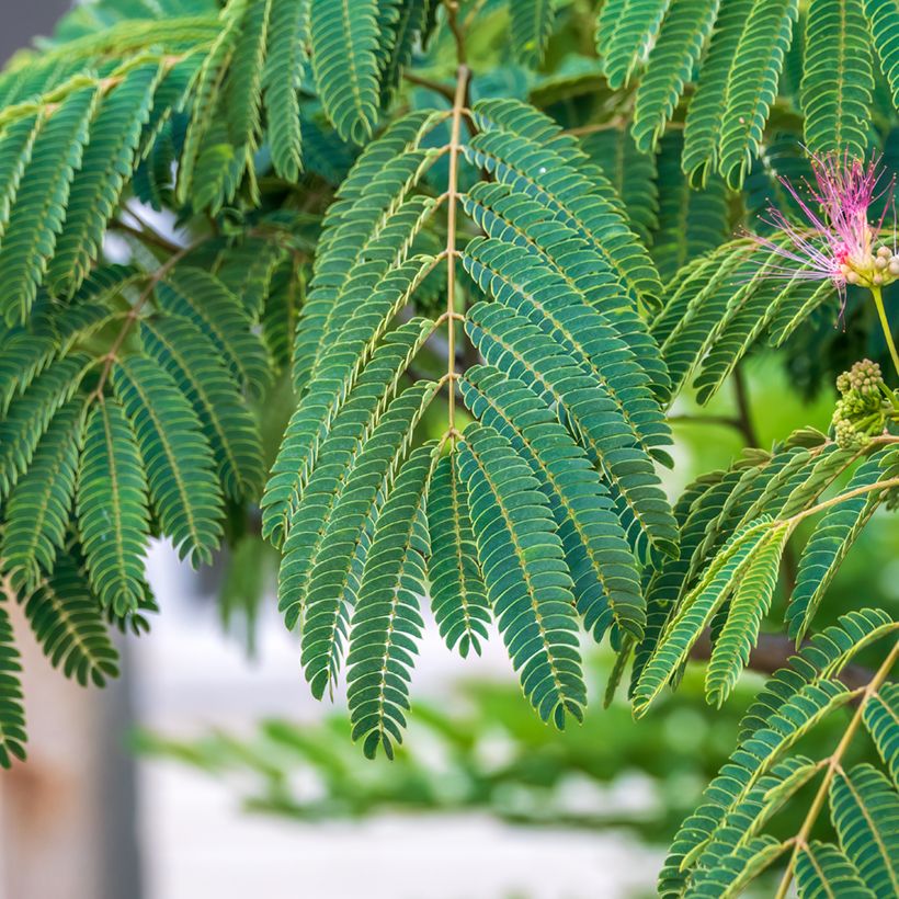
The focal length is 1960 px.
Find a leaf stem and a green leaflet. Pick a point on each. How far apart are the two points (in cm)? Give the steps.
Leaf stem: at (451, 234), depth: about 59.4 cm
Green leaflet: at (344, 542), depth: about 54.6 cm
Offset across the image: about 9.6 cm
Depth offset = 59.4 - 54.6 = 4.8 cm
Straight-line distance = sqrt(offset across the image^2 + depth offset^2) = sqrt(9.6^2 + 4.8^2) = 10.7 cm
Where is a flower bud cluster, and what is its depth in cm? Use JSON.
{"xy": [860, 406], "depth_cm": 53.9}
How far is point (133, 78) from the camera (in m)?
0.679
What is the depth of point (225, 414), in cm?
66.4
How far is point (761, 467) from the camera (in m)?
0.577
